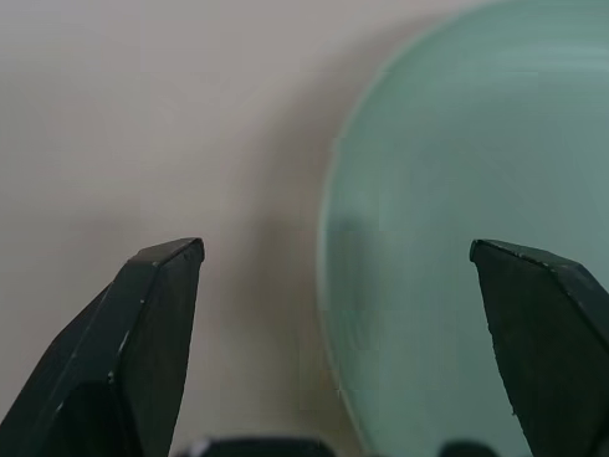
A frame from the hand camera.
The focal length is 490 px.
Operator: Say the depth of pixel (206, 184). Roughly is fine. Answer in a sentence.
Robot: Measured from the camera, pixel (206, 184) is 137 millimeters away.
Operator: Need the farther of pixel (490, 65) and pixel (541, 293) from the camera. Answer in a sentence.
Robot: Between pixel (490, 65) and pixel (541, 293), the more distant from the lens is pixel (490, 65).
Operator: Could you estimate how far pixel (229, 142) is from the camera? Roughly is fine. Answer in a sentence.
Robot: The z-distance from the camera to pixel (229, 142) is 143 millimeters.
